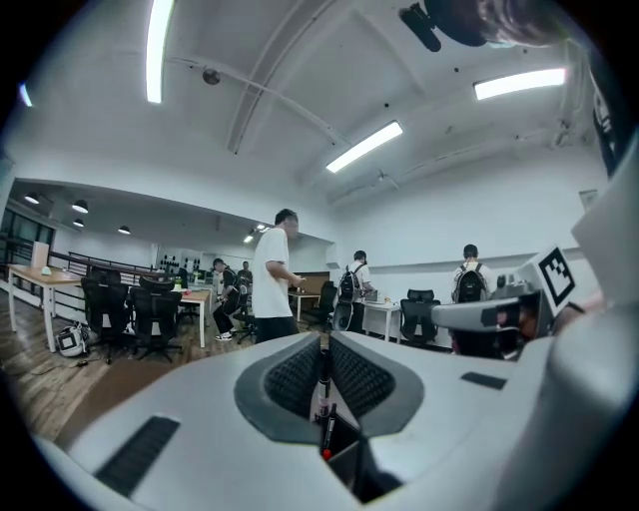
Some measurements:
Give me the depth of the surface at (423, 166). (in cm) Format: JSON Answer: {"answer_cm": 205.6}
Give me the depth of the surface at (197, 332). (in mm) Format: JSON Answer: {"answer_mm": 2092}
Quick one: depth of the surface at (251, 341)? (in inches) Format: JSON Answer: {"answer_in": 88.2}
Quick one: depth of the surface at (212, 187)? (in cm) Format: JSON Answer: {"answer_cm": 217.2}
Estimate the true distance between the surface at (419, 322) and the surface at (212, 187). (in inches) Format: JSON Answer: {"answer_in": 155.2}
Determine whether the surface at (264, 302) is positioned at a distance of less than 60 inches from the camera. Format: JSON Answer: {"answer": true}
